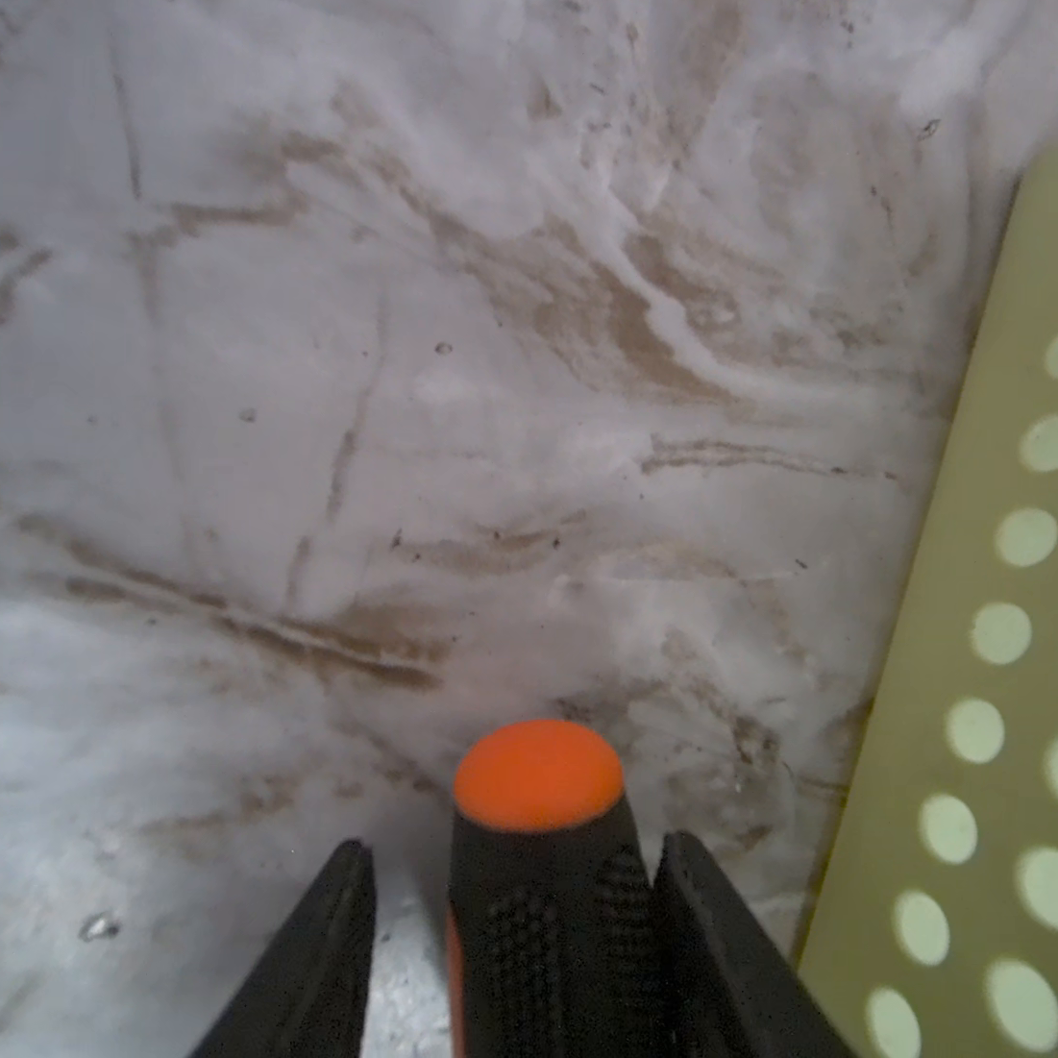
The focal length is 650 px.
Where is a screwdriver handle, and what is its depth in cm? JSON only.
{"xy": [554, 951], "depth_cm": 7.6}
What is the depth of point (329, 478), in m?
0.096
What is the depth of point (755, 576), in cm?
11.6
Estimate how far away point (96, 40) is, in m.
0.085
